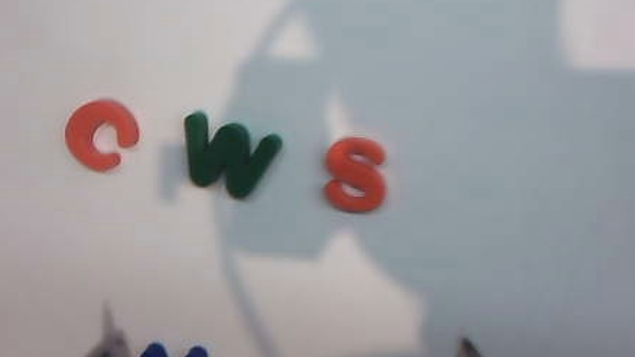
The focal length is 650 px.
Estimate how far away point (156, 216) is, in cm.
22.7
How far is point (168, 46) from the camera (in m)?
0.222
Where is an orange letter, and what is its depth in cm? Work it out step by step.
Position in the image: (349, 171)
Edges: (354, 138), (354, 211)
Size in the image = 211 − 138 = 73 px
Actual size ≈ 2.4 cm
Depth = focal length × actual size / size in the image = 650 × 2.4 / 73 = 21.4 cm
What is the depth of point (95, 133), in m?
0.227
